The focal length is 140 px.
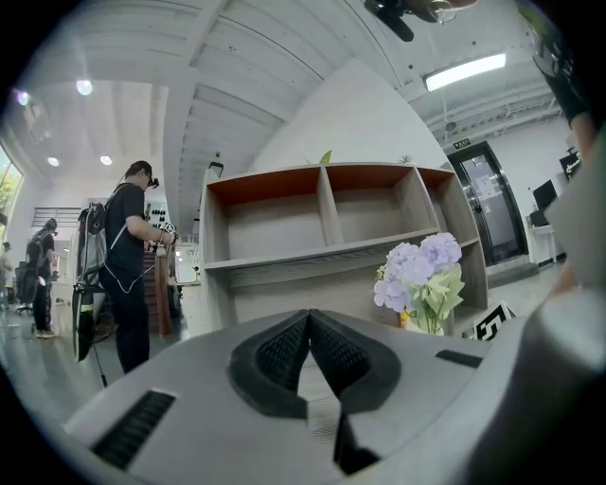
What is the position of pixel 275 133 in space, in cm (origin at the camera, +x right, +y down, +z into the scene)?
(-40.4, -140.6, 157.4)

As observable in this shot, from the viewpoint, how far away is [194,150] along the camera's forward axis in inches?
58.91

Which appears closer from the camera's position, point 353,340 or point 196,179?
point 353,340

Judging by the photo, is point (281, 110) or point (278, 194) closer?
point (278, 194)

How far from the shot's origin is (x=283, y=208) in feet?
1.422

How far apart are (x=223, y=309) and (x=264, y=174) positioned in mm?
346

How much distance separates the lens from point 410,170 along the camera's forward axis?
1.209ft

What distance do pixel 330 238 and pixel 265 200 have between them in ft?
0.801

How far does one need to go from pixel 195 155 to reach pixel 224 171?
1.785ft

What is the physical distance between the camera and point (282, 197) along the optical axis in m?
0.440

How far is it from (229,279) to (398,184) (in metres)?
0.631

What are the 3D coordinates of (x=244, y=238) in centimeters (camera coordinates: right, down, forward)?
(-18.5, -0.9, 41.1)

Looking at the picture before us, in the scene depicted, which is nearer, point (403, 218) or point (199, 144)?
point (403, 218)

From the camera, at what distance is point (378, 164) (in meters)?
0.342

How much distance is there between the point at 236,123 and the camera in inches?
53.20

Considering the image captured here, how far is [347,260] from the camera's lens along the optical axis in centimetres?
40.3

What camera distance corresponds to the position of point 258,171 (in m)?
0.318

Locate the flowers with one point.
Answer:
(421, 276)
